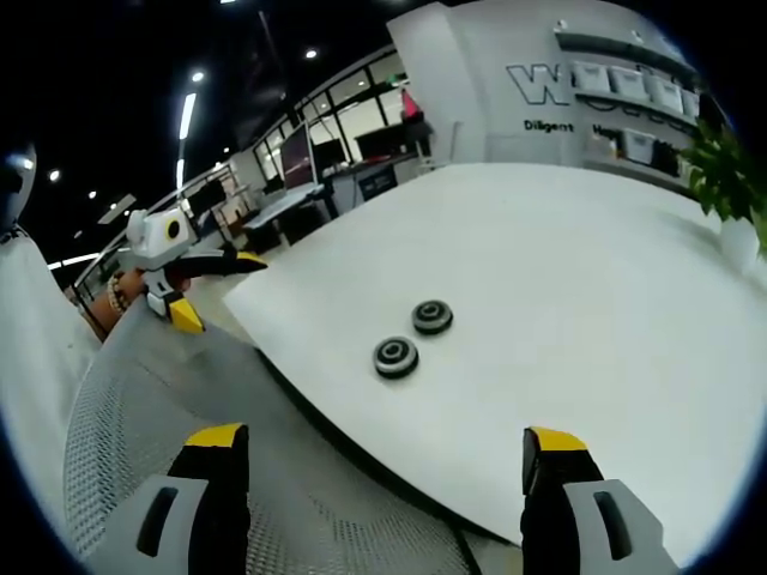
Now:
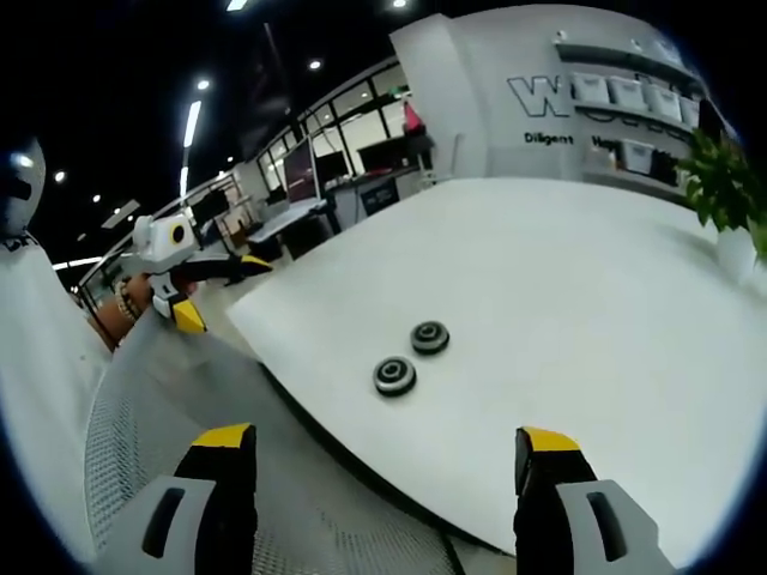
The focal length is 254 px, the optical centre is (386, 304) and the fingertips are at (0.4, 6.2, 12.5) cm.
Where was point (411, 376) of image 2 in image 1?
[413, 357]
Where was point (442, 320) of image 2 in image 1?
[445, 299]
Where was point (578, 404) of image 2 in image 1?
[580, 391]
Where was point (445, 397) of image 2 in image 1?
[447, 379]
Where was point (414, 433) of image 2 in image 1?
[415, 416]
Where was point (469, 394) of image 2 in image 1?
[473, 376]
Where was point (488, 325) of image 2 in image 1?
[491, 305]
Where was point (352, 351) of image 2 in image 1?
[351, 333]
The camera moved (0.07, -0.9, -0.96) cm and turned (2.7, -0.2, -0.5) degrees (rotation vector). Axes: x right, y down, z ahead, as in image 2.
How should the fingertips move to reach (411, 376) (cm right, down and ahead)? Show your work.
In image 1: (413, 357)
Lens distortion: small
Corrected for the turn = (413, 357) rotated by (-2.7, 0.2, 0.5) degrees = (414, 370)
Disparity in y = 370 − 376 = -6 px, too small to triangulate
Estimated depth ≈ 23.9 cm
Right of the camera ≈ 2.4 cm
Down from the camera ≈ 7.0 cm
From the fingertips = (right, down, depth) − fingertips = (2.4, 7.0, 23.9) − (0.4, 6.2, 12.5) = (2.0, 0.8, 11.4) cm
Between the fingers? no
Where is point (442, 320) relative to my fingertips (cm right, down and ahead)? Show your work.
In image 1: (445, 299)
Lens distortion: small
Corrected for the turn = (445, 299) rotated by (-2.7, 0.2, 0.5) degrees = (446, 311)
Disparity in y = 311 − 320 = -9 px, too small to triangulate
Estimated depth ≈ 31.8 cm
Right of the camera ≈ 7.2 cm
Down from the camera ≈ 2.0 cm
From the fingertips = (right, down, depth) − fingertips = (7.2, 2.0, 31.8) − (0.4, 6.2, 12.5) = (6.8, -4.2, 19.3) cm
Between the fingers? no
